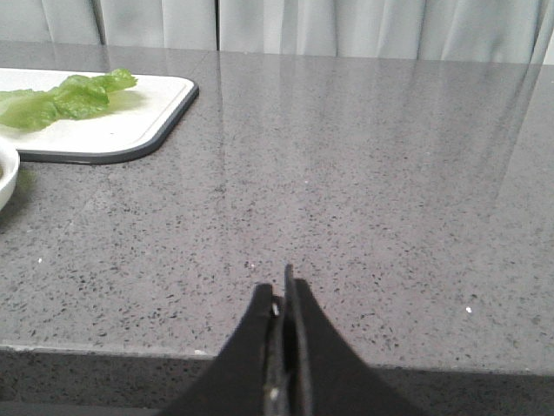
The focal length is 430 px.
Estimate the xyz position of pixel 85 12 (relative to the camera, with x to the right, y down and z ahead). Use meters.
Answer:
(-0.316, -0.323, 0.706)

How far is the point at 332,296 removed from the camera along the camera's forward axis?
0.223 m

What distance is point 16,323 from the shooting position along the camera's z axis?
0.653ft

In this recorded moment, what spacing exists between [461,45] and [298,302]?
73.5cm

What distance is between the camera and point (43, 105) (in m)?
0.388

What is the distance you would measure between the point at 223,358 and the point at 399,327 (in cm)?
14.9

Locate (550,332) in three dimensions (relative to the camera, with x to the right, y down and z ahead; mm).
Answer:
(132, 60, 210)

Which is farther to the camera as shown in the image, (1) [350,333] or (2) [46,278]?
(2) [46,278]

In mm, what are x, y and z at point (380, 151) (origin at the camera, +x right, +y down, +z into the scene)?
(93, -50, 383)

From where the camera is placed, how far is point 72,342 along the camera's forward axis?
19.2 centimetres

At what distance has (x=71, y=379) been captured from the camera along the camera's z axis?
7.52 inches

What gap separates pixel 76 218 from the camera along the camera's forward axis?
0.272 m

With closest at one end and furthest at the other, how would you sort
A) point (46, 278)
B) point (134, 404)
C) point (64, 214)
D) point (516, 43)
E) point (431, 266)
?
point (134, 404)
point (46, 278)
point (431, 266)
point (64, 214)
point (516, 43)

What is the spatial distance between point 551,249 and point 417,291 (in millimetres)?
104

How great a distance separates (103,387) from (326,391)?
0.159 metres

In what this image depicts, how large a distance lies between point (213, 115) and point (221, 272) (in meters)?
0.253

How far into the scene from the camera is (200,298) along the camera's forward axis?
217mm

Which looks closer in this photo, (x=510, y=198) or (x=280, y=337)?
(x=280, y=337)

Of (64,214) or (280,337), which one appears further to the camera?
(64,214)

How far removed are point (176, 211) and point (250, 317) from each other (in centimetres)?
20.0

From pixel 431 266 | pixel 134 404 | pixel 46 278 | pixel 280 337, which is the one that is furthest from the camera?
pixel 431 266

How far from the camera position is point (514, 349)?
0.200 m

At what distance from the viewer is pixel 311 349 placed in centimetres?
8.1
